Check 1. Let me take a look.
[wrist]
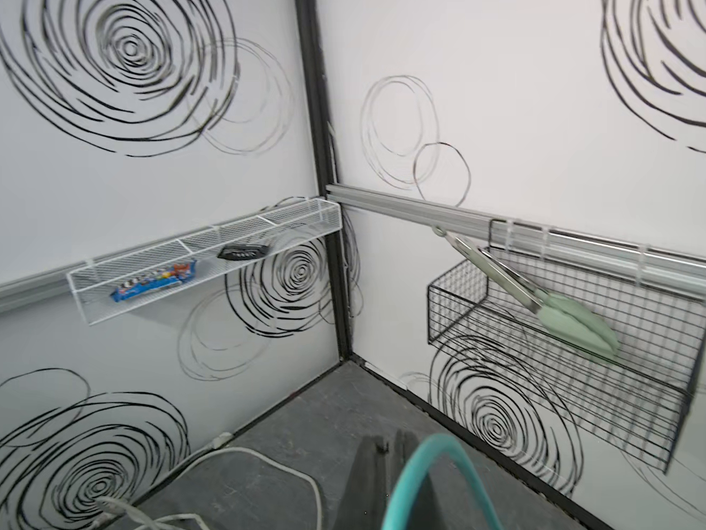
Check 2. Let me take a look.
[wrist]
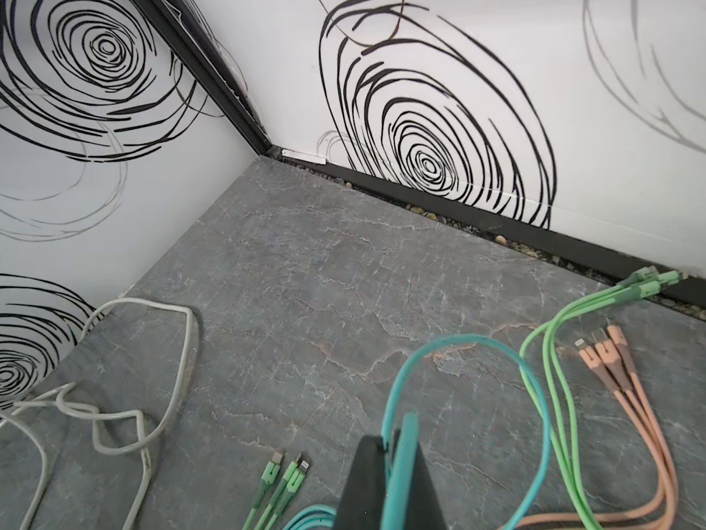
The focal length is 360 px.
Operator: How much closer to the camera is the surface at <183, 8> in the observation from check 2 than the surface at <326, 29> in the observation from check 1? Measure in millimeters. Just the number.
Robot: 120
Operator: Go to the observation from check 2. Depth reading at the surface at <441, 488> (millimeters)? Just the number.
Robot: 250
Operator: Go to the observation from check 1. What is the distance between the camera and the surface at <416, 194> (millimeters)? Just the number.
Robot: 665
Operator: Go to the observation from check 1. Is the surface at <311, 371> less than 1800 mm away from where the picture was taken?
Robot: yes
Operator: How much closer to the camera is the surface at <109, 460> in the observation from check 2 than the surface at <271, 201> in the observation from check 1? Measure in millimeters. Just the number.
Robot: 338
